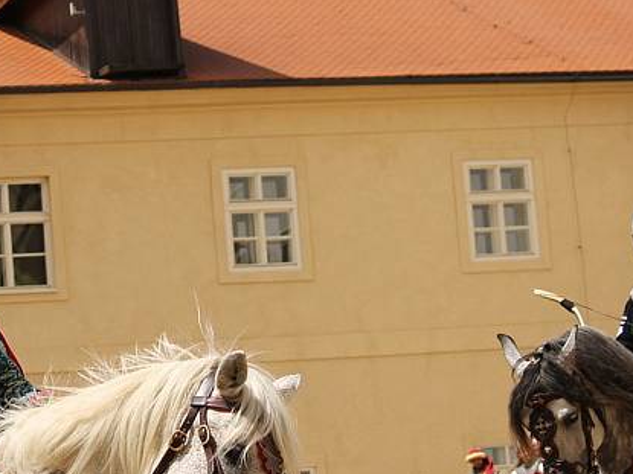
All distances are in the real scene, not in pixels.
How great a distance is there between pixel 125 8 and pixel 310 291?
4421mm

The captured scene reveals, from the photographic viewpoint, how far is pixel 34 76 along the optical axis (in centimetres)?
2474

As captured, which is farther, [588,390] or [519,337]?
[519,337]

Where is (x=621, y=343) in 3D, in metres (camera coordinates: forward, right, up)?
(8.97, 1.39, -0.49)

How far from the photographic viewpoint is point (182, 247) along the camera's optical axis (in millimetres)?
25004

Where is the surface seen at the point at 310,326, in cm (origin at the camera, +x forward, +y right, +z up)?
(2542, -8, -118)

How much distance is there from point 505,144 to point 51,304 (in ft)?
21.6

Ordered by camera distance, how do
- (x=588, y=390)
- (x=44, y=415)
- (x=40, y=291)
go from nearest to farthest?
(x=44, y=415) < (x=588, y=390) < (x=40, y=291)

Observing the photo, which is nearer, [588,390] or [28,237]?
[588,390]

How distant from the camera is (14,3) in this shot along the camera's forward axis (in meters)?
26.4

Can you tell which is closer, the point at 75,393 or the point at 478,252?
the point at 75,393

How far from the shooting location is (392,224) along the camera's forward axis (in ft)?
84.9

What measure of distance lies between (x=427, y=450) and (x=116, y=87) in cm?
620

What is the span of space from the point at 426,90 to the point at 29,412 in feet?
67.4

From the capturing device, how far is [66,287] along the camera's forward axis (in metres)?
24.5

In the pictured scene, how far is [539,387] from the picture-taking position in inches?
306

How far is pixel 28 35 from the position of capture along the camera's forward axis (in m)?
26.5

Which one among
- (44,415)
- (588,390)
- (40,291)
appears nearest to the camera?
(44,415)

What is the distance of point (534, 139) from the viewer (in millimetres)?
26581

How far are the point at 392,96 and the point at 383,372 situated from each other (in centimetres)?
366

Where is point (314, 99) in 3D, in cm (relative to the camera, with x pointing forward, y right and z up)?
(2558, -2, 180)

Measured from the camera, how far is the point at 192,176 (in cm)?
2511

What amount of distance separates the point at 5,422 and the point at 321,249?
65.2 ft
